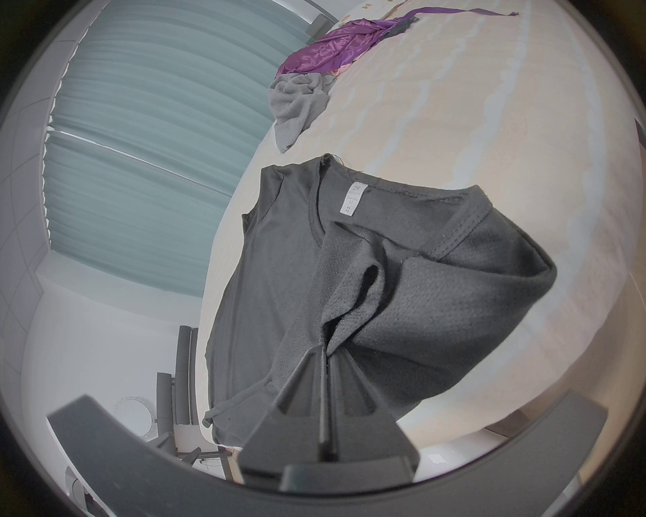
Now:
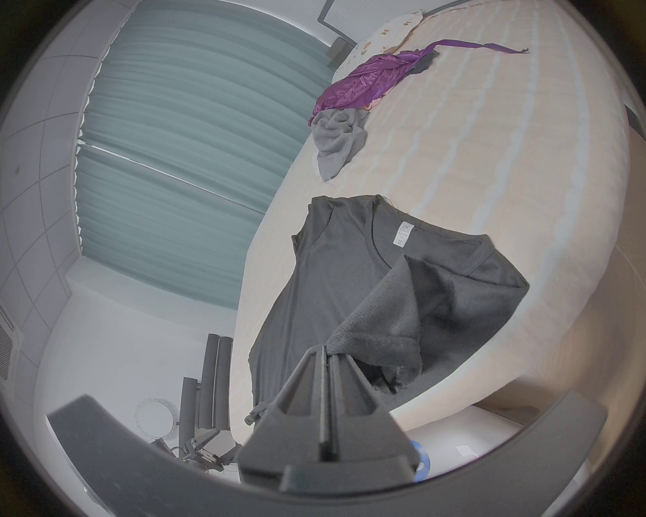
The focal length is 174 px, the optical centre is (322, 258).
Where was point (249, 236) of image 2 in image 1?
[217, 221]
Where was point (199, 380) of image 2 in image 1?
[173, 374]
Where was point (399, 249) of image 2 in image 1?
[347, 219]
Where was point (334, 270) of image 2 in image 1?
[274, 251]
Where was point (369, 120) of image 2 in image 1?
[335, 85]
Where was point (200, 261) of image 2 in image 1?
[167, 249]
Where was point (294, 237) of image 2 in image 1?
[244, 216]
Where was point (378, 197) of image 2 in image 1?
[327, 156]
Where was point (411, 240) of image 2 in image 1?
[363, 204]
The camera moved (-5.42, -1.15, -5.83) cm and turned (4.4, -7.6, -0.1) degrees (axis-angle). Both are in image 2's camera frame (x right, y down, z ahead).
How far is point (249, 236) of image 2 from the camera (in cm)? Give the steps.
Same point in image 1: (217, 221)
Lens distortion: too large to triangulate
Depth by eye ≈ 181.7 cm
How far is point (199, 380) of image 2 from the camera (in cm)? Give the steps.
Same point in image 1: (173, 374)
Lens distortion: too large to triangulate
Depth by eye ≈ 152.4 cm
